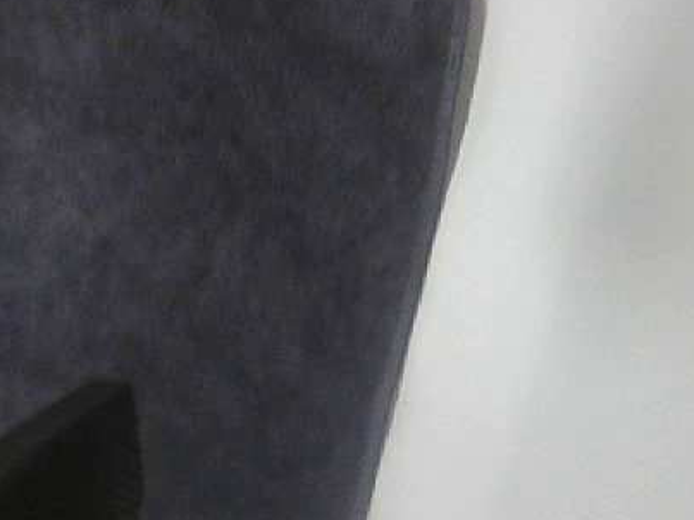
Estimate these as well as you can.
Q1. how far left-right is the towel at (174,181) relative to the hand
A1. Left by 9.3 cm

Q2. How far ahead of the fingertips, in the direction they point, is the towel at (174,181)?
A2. 17.3 cm

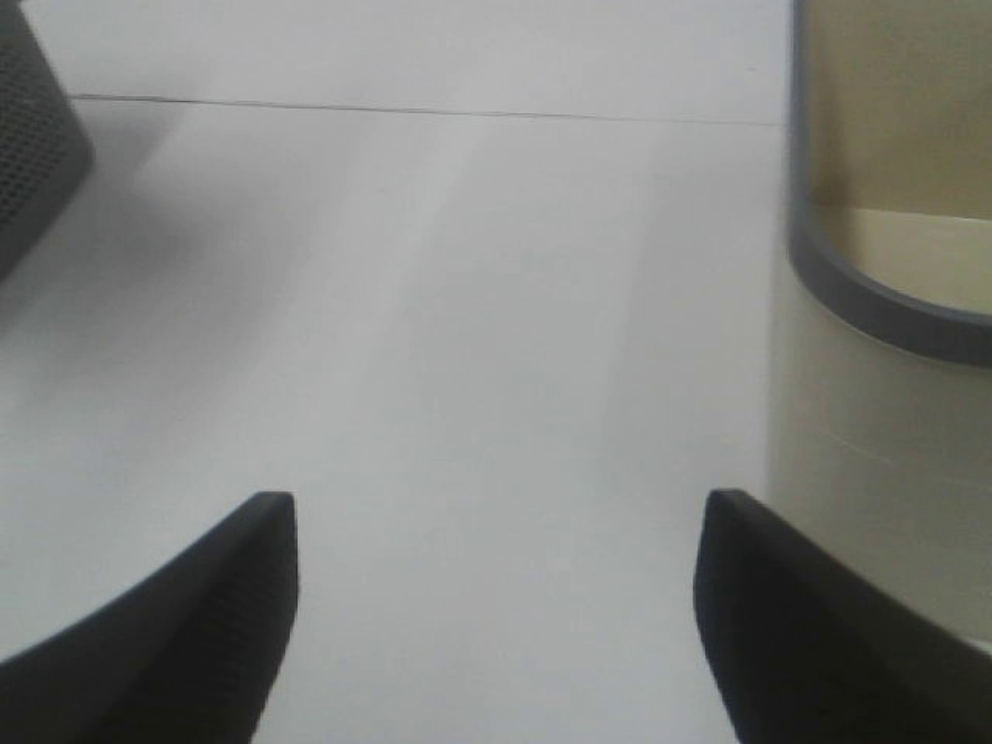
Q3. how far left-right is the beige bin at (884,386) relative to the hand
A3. Right by 12.9 cm

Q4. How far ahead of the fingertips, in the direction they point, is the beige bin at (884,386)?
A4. 13.0 cm

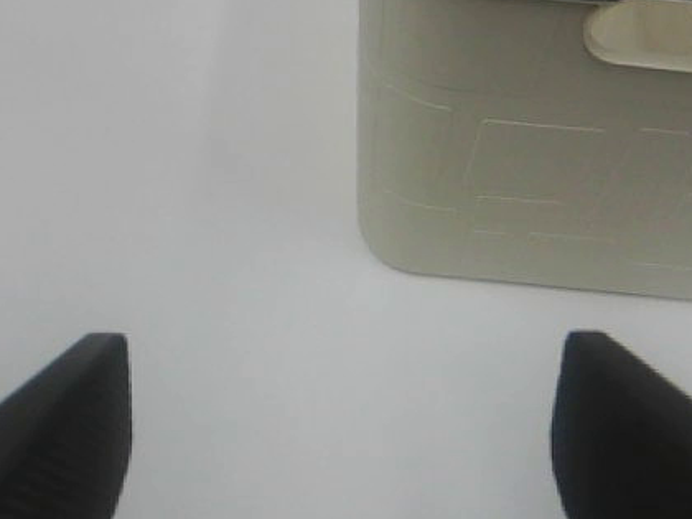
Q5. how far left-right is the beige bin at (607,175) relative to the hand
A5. Right by 10.8 cm

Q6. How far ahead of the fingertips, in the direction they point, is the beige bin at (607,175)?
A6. 20.1 cm

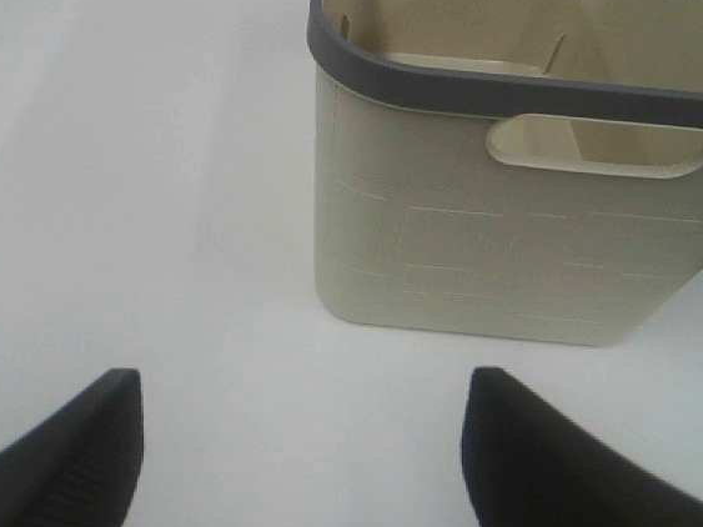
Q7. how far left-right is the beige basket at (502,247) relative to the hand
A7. Right by 10.8 cm

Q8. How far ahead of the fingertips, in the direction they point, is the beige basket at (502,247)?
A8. 20.2 cm

